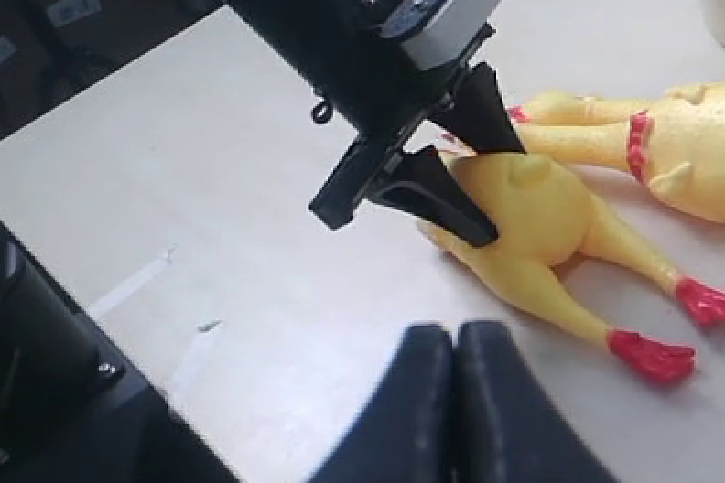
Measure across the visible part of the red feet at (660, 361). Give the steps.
Actual size ≈ 4.3 cm
Opposite edges: (609, 348), (692, 370)
Apparent size = √((692 − 609)² + (370 − 348)²) = 86 px
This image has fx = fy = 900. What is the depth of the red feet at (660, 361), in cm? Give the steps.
Depth = focal length × actual size / apparent size = 900 × 4.3 / 86 = 45.0 cm
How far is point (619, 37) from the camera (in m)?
0.742
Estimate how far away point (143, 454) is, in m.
0.528
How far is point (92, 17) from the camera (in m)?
1.990
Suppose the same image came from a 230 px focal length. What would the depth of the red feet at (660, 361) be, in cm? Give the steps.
Depth = focal length × actual size / apparent size = 230 × 4.3 / 86 = 11.5 cm
